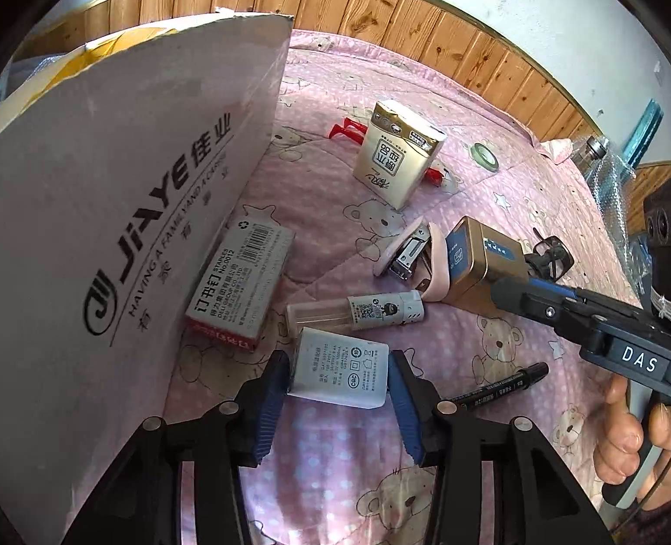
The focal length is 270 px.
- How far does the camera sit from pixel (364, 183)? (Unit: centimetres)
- 21.6 cm
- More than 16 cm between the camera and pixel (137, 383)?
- no
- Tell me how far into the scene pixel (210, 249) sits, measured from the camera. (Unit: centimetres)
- 13.5 cm
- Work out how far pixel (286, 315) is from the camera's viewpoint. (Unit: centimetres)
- 13.9 cm
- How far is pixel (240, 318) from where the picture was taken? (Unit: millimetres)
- 118 mm
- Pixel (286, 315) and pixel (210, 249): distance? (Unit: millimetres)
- 56 mm
